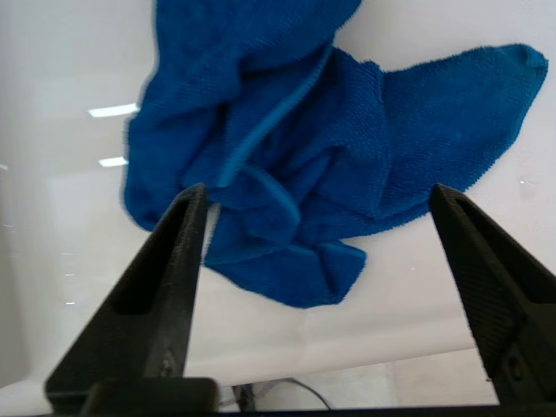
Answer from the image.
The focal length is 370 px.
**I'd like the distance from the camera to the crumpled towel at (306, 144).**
about 19.3 centimeters

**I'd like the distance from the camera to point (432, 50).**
about 22.3 centimeters

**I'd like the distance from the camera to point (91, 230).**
about 24.5 centimeters

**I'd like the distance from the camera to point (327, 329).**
about 22.4 centimeters

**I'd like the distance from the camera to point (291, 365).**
about 22.6 centimeters

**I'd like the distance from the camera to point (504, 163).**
about 21.6 centimeters

